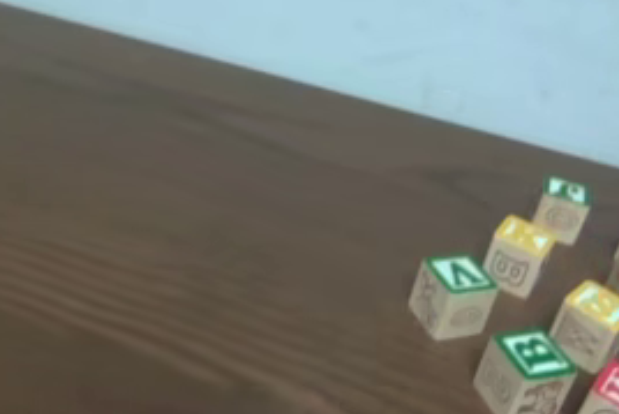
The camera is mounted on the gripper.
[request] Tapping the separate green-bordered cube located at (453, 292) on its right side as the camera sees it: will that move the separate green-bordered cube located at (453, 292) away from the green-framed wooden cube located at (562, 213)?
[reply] yes
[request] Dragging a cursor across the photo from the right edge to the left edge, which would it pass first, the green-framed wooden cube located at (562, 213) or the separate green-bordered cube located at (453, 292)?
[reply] the green-framed wooden cube
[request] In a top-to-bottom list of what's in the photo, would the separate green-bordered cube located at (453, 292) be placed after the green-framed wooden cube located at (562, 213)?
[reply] yes
